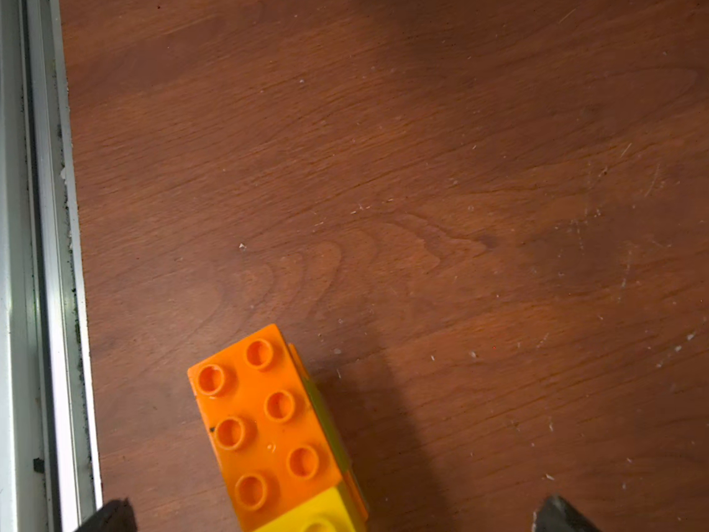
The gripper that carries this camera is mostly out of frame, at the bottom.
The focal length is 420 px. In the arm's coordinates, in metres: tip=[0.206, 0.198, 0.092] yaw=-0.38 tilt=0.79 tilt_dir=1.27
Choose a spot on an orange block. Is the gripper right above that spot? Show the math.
Orange block: pixel (279, 457)
Going straight down, the gripper lands at: (343, 514)
Offset right in the picture ≈ -0.019 m
Offset up in the picture ≈ 0.013 m
Picture right, in the arm's axes = (cos(yaw), sin(yaw)) = (cos(-0.38), sin(-0.38)) = (0.929, -0.371)
Picture up, in the arm's axes = (-sin(yaw), cos(yaw)) = (0.371, 0.929)
Move = offset right * picture right + offset up * picture up = -0.019 * (0.929, -0.371) + 0.013 * (0.371, 0.929) = (-0.013, 0.019) m
Target = tip + move = (0.206, 0.198) + (-0.013, 0.019) = (0.193, 0.217) m
Distance to move = sqrt((-0.013)^2 + 0.019^2) = 0.023 m
Lined up (within 0.02 m)? 0.023 >= 0.02, so no
